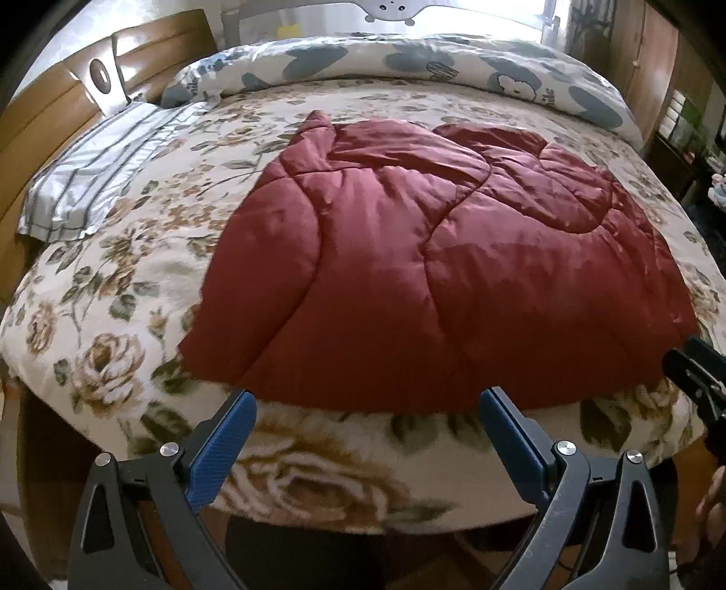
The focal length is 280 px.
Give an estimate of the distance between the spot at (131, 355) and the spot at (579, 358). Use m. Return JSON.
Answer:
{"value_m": 0.438}
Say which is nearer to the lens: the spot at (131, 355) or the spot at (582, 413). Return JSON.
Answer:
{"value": "spot at (582, 413)"}
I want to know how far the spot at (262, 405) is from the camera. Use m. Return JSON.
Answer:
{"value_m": 0.220}
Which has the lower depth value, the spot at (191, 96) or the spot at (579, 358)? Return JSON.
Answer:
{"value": "spot at (579, 358)"}
